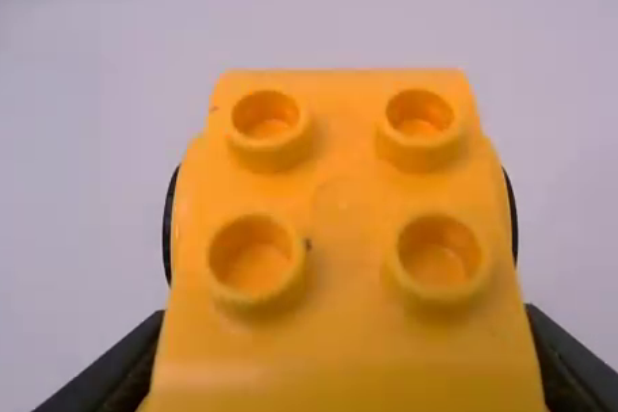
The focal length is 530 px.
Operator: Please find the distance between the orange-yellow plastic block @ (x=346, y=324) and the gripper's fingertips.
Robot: 3.3 centimeters
